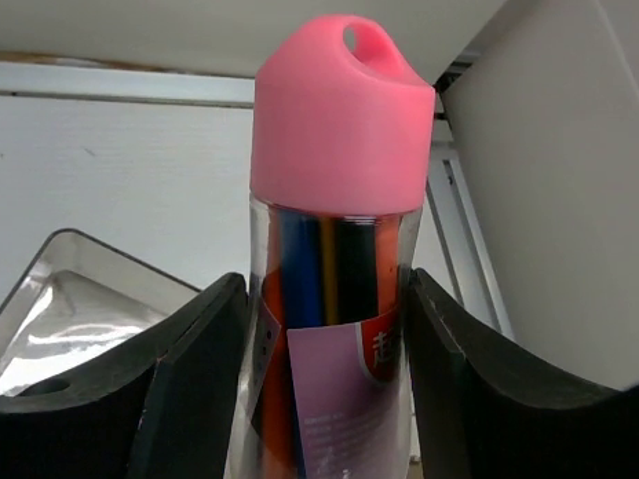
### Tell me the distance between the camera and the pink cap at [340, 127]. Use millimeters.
109 millimetres

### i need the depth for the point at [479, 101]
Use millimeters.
486 millimetres

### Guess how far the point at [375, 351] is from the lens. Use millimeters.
126 millimetres

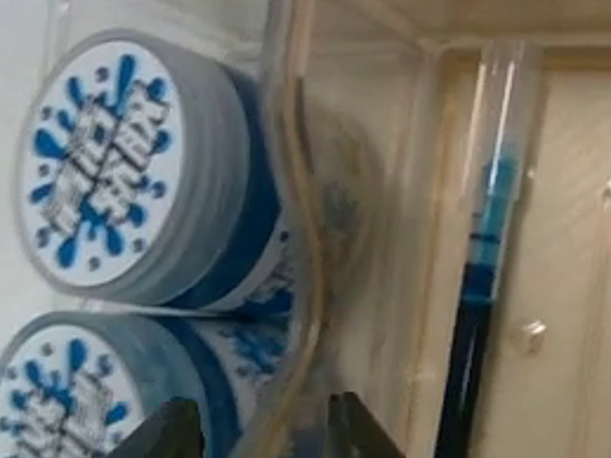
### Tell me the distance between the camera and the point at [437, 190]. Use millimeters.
255 millimetres

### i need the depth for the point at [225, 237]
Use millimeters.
213 millimetres

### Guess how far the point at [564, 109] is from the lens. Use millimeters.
239 millimetres

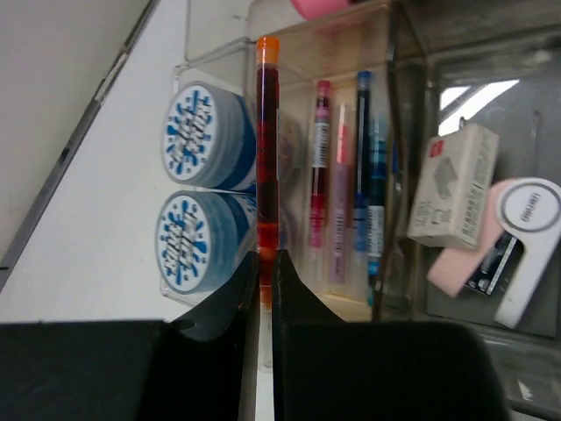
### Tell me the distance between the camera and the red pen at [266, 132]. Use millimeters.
121 millimetres

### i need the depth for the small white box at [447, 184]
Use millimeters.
156 millimetres

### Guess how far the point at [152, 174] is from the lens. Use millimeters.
367 millimetres

